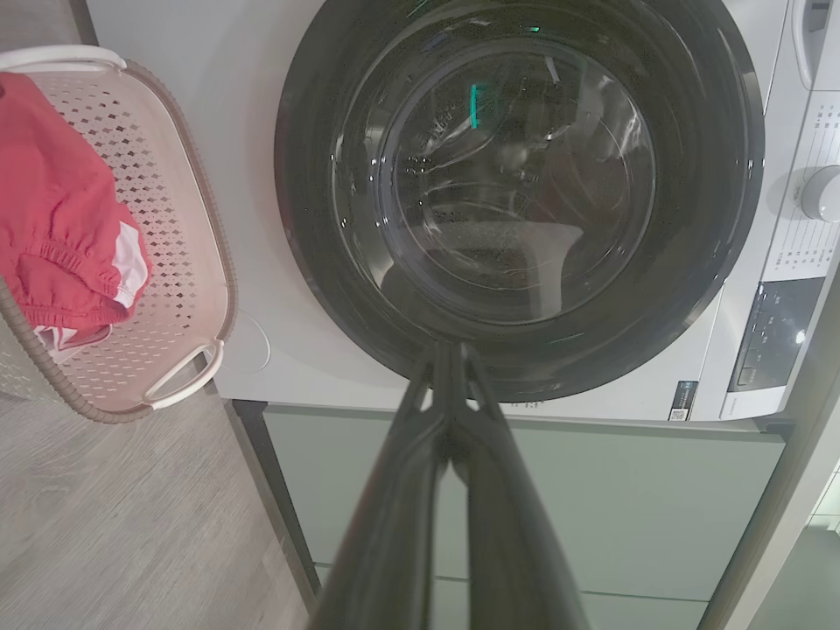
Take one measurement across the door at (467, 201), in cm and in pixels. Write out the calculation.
True span ≈ 49.3 cm
Endpoints: (279, 201), (757, 201)
Span in pixels = 757 - 279 = 478 px
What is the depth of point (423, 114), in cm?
47.0
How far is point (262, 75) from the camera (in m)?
0.45
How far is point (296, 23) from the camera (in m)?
0.42
